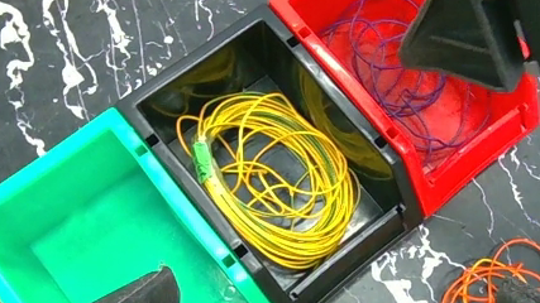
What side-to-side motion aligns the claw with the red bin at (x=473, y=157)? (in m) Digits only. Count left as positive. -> -0.098
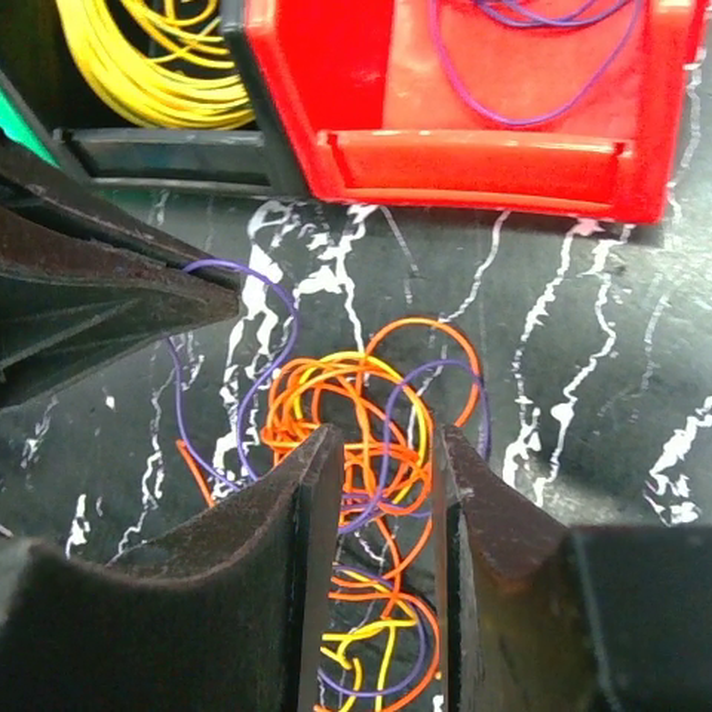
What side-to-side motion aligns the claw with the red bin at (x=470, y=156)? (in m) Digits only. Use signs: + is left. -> -0.026
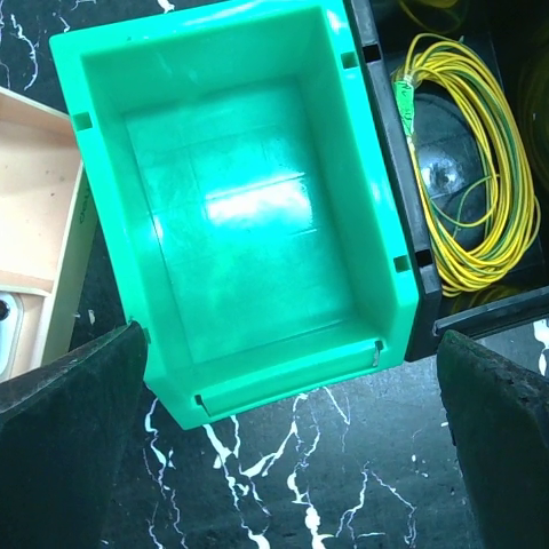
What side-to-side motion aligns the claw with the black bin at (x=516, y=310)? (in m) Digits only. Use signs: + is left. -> -0.119
